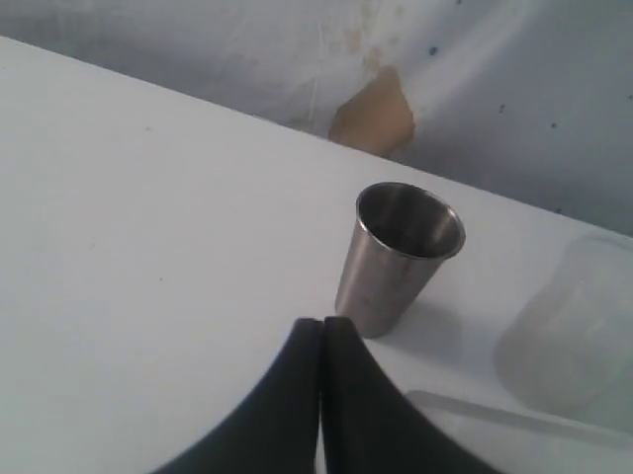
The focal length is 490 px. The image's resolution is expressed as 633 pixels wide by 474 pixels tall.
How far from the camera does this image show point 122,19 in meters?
0.699

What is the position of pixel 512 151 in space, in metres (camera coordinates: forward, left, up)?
(0.678, -0.273, 0.089)

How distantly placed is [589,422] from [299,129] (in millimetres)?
512

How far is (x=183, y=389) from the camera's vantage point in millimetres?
373

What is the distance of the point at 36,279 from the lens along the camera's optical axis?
16.35 inches

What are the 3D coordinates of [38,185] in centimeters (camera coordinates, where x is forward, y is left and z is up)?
(49.6, 28.0, 3.1)

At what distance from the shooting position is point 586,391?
402 mm

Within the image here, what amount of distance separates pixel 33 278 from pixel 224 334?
0.168m

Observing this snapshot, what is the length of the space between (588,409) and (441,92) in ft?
1.336

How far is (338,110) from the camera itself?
70.1cm

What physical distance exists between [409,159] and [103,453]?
1.773 feet

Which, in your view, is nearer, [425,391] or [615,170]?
[425,391]

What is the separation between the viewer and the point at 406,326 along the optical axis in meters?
0.463

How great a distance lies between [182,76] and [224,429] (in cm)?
72.6

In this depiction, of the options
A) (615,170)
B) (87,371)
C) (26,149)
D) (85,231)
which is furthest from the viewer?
(615,170)

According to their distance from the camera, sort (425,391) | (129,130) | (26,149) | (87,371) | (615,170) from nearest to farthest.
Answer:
(87,371) < (425,391) < (26,149) < (129,130) < (615,170)

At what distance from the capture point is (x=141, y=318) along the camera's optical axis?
41.0 cm

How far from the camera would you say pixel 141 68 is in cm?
73.8

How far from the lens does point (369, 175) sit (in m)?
0.639

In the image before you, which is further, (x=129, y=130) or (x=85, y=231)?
(x=129, y=130)

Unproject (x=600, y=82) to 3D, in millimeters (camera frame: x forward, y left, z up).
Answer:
(599, -347, 163)

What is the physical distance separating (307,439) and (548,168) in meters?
0.701

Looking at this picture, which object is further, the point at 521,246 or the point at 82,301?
the point at 521,246
